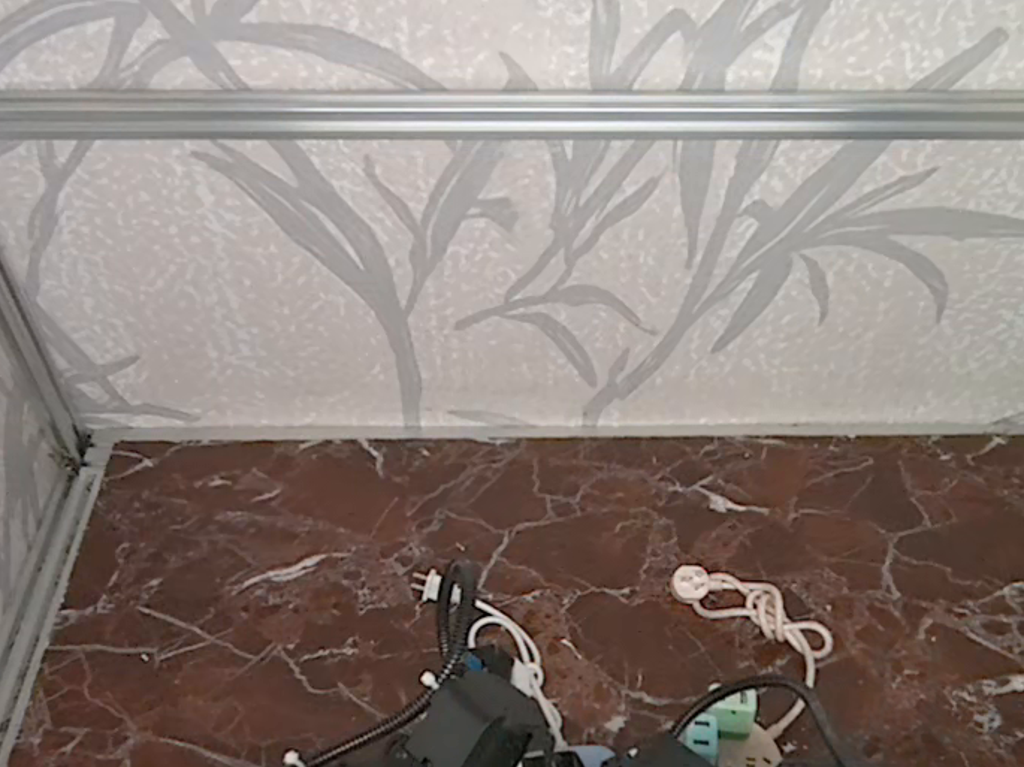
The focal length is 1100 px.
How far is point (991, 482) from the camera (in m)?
1.206
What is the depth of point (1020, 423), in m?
1.288
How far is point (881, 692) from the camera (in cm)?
103.2
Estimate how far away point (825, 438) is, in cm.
125.1
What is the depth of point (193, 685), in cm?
104.3
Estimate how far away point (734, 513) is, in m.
1.169
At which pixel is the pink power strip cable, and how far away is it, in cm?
(716, 597), 109.4 cm
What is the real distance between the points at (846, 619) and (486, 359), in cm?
47.2
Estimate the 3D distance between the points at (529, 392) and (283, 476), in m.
0.290
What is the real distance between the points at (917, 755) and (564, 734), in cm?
31.9
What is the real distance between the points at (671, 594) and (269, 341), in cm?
50.9
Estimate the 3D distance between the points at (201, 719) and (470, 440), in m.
0.429
